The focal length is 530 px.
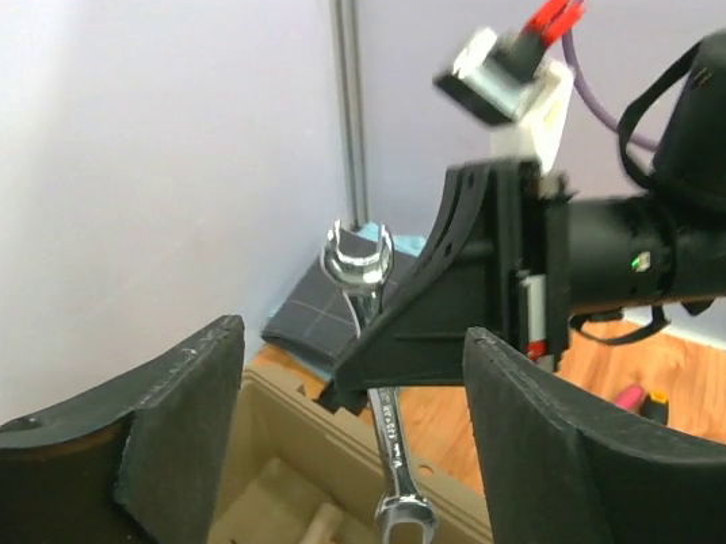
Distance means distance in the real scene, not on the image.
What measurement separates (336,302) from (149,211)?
0.314m

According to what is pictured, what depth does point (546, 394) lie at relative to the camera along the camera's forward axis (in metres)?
0.094

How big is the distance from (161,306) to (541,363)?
508 mm

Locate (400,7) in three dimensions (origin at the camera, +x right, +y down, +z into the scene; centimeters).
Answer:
(5.2, -37.1, 73.5)

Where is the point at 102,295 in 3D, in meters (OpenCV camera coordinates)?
(-0.271, 0.025, 0.543)

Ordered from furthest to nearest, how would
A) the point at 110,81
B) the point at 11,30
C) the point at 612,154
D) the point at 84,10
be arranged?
the point at 612,154 > the point at 110,81 > the point at 84,10 > the point at 11,30

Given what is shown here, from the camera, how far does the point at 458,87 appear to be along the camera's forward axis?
240 mm

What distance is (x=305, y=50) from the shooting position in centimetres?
72.7

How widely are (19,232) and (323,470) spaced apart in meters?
0.376

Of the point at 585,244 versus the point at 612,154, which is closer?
the point at 585,244

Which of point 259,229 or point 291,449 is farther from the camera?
point 259,229

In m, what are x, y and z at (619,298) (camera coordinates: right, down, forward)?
(0.117, 0.012, 0.243)

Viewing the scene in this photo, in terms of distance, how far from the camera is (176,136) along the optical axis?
1.869 ft

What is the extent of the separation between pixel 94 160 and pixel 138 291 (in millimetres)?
160

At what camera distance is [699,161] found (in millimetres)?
221

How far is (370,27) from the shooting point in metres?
0.774

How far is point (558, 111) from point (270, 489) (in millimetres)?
552

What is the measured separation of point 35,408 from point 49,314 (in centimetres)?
9.8

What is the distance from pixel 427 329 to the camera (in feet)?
0.790

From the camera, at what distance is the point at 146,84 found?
0.516 metres

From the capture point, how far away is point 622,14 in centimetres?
61.4

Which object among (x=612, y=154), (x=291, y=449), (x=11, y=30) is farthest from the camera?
(x=612, y=154)

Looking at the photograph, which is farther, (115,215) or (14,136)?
(115,215)
